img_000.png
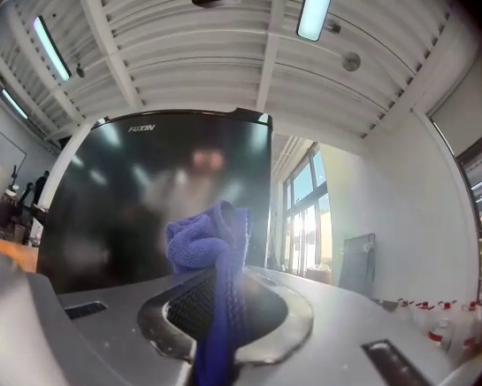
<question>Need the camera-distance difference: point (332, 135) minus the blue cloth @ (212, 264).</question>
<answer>1.75 meters</answer>
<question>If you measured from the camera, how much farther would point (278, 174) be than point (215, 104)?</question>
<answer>4.65 meters</answer>
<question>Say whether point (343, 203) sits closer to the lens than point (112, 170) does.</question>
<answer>no</answer>
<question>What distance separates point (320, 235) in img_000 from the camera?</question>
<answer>3.49 meters</answer>
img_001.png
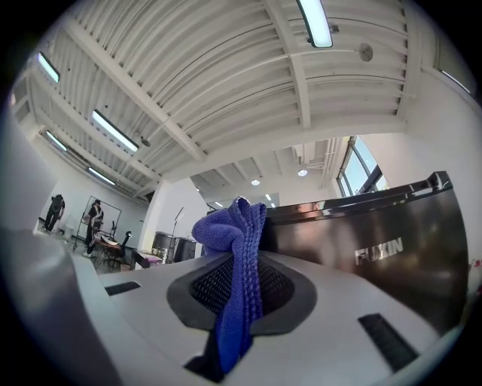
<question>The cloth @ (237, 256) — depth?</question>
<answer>0.09 meters</answer>
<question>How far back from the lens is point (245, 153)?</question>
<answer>1.88 meters</answer>
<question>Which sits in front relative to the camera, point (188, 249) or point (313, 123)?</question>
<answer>point (313, 123)</answer>
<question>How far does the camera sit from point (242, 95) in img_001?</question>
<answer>1.28 meters</answer>
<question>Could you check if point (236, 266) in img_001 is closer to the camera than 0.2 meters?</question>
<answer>yes</answer>
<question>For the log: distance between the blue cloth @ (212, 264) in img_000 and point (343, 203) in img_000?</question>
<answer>3.14 meters</answer>
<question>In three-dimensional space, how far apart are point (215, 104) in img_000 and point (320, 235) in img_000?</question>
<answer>4.04 meters</answer>
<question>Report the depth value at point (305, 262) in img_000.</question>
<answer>3.77 meters</answer>
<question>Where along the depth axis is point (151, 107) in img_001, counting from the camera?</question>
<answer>1.19 meters</answer>
